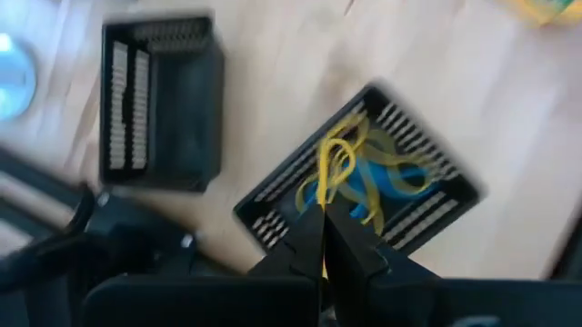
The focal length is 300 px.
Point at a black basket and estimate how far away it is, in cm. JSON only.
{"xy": [162, 64], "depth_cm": 31.8}
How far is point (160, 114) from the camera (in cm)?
31.9
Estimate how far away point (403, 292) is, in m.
0.045
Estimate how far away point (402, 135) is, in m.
0.244
